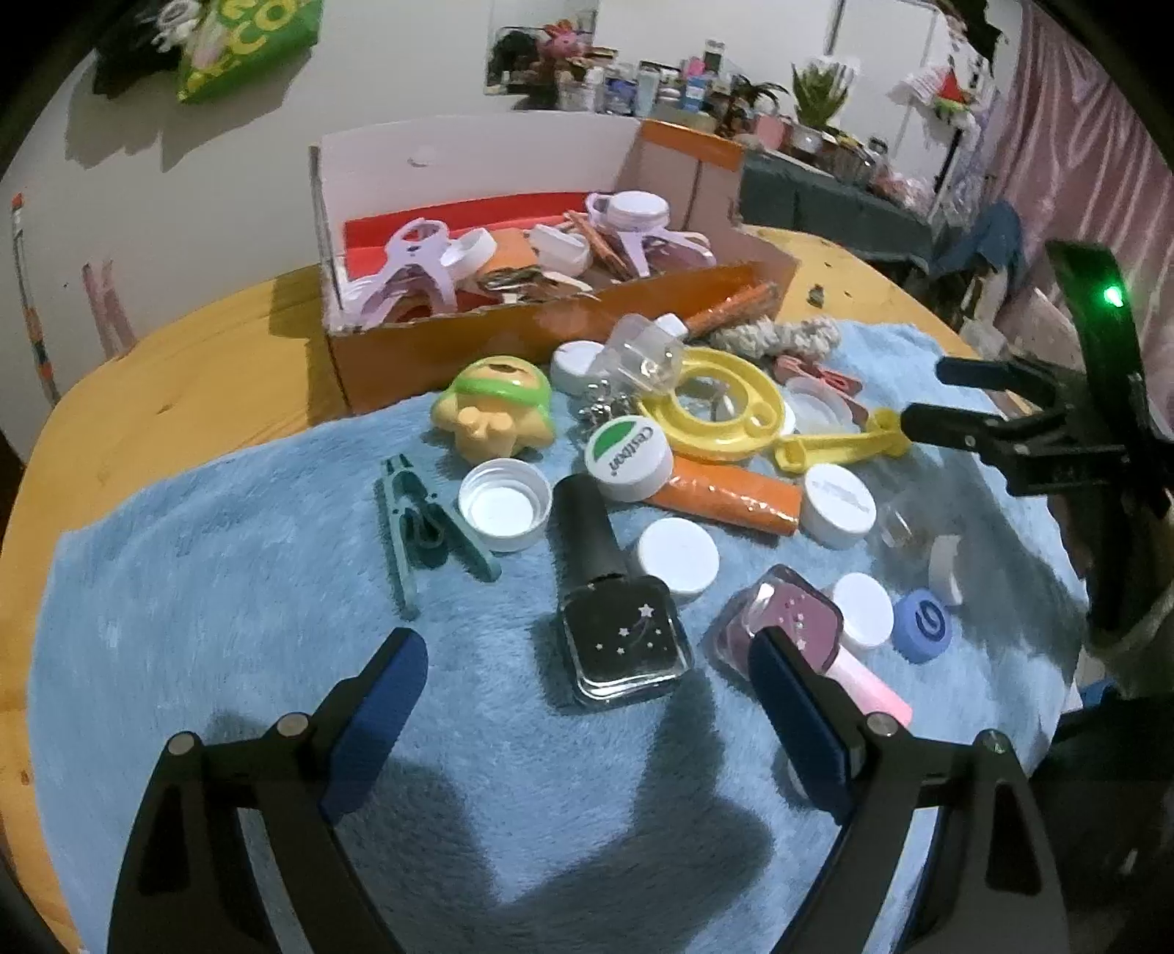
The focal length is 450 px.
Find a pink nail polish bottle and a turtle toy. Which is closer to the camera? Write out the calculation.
Pink nail polish bottle: pixel (785, 609), depth ~ 13.3 cm
Turtle toy: pixel (498, 411), depth ~ 15.3 cm
Compare the depths: 13.3 < 15.3
Answer: pink nail polish bottle
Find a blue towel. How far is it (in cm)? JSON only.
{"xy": [219, 624], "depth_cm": 11.8}
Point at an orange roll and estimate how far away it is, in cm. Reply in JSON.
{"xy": [727, 494], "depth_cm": 16.2}
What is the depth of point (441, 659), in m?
0.128
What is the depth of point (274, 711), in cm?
10.7
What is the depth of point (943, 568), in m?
0.148
